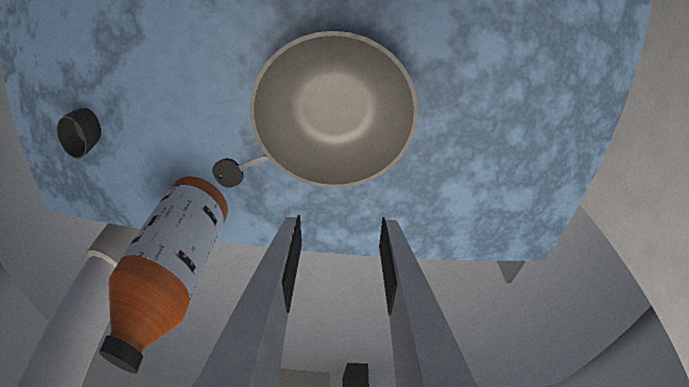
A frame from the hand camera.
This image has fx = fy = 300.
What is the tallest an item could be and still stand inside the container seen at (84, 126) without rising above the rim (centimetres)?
Approx. 2.5 centimeters.
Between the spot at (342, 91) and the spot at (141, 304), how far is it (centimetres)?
Approx. 20.7 centimeters.
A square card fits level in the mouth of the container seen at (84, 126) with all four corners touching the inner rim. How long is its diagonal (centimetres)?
Approx. 4.4 centimeters.
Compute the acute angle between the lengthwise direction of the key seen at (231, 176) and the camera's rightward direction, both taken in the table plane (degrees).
Approx. 21 degrees.
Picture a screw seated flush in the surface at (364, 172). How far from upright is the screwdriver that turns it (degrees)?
Approx. 59 degrees.
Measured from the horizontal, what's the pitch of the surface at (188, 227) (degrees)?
Approx. 90 degrees.
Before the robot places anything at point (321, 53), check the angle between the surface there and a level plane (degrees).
Approx. 42 degrees.
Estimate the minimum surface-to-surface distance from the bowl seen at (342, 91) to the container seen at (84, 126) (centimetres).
Approx. 17.6 centimeters.
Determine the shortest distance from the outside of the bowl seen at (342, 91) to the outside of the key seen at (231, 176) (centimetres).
Approx. 2.6 centimeters.
